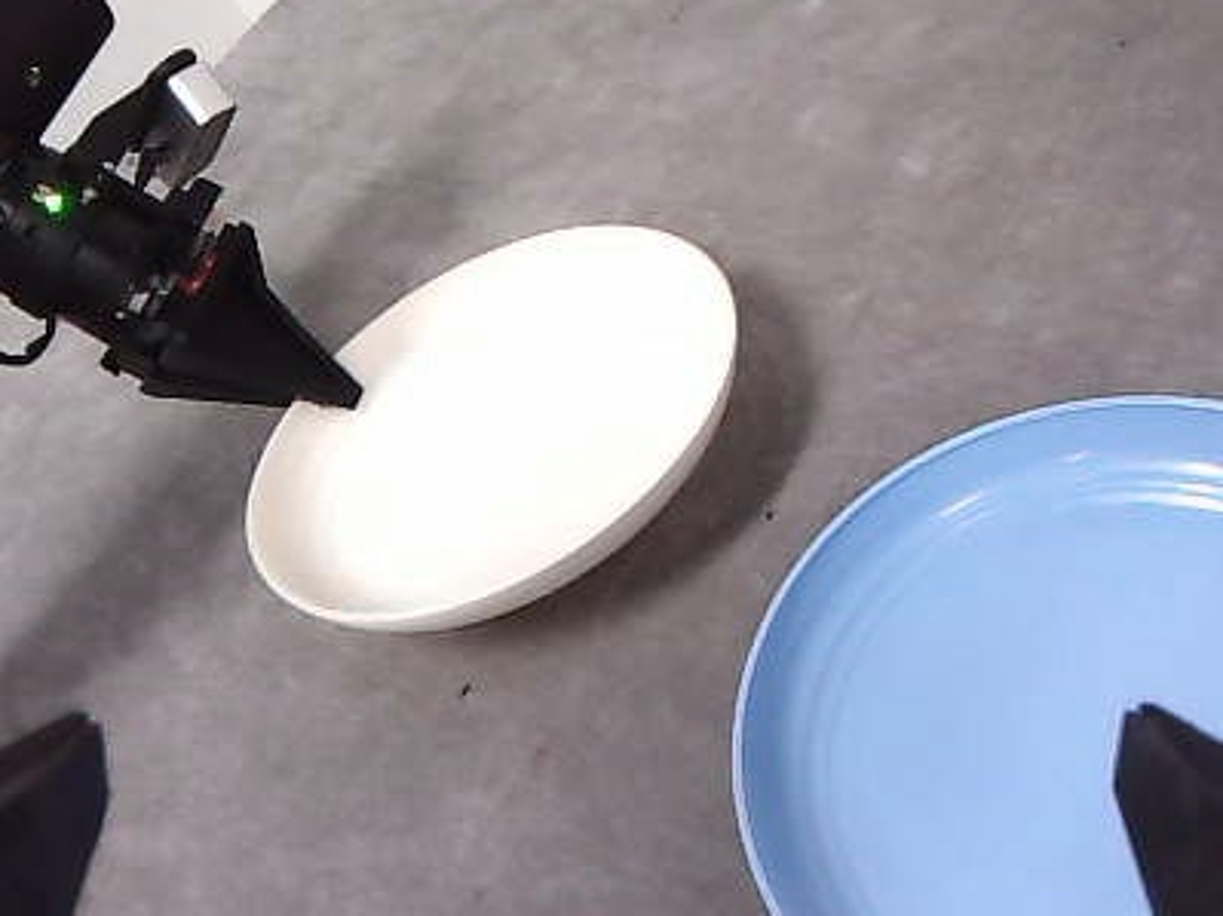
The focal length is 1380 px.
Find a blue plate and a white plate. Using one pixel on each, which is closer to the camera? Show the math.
Blue plate: pixel (1016, 733), depth ≈ 37.8 cm
White plate: pixel (495, 445), depth ≈ 53.0 cm
Depths: 37.8 < 53.0
Closer to the camera: blue plate
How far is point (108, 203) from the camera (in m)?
0.49
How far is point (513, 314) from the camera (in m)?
0.56
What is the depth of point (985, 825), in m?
0.37
